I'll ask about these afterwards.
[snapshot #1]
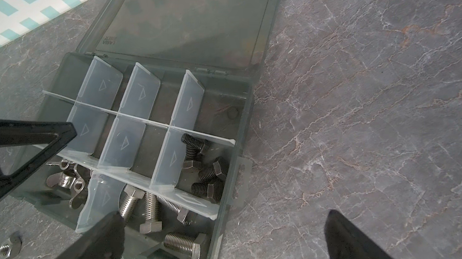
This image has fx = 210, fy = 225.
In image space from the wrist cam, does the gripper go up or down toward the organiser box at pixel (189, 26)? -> up
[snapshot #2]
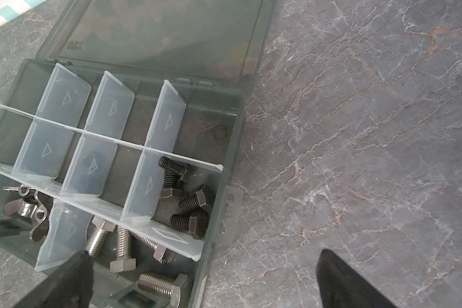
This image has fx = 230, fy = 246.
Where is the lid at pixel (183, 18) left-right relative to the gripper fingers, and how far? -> 24 mm left
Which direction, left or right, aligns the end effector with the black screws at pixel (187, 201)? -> left
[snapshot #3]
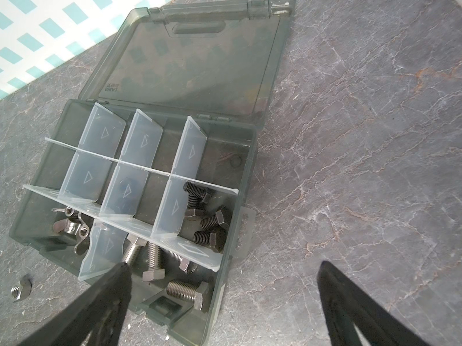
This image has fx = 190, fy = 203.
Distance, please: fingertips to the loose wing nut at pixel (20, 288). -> 367 mm
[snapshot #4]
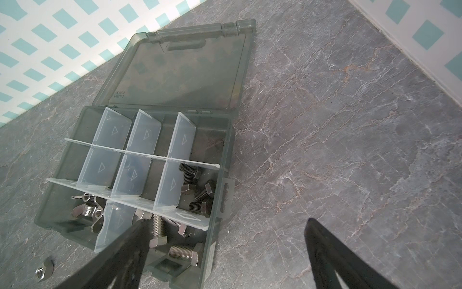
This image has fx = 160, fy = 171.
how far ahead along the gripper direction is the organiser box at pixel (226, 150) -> 117 mm
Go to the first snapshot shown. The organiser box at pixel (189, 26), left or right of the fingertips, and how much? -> 51 mm left
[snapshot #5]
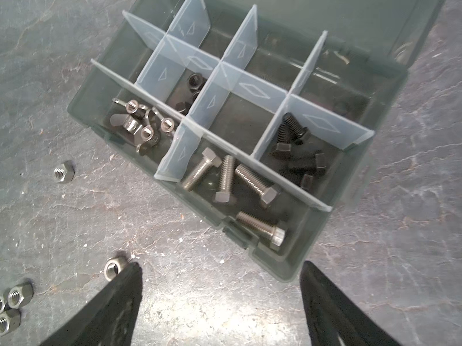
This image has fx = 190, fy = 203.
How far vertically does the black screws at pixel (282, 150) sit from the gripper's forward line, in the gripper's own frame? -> 12 mm up
